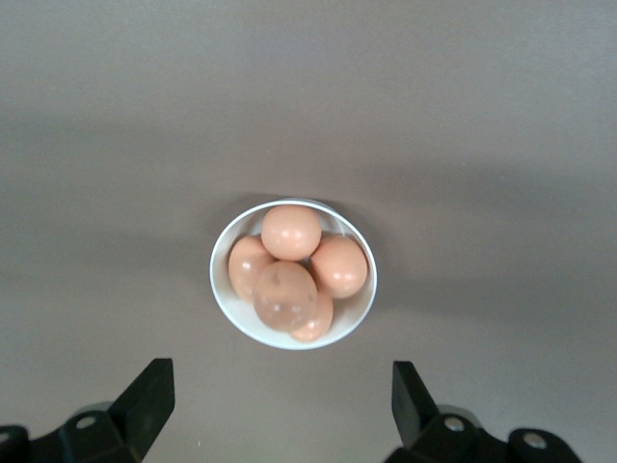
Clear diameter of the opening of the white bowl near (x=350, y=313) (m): 0.114m
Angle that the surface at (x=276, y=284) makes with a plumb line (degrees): 48°
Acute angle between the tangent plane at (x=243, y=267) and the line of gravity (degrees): 73°
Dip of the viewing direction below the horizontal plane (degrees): 68°
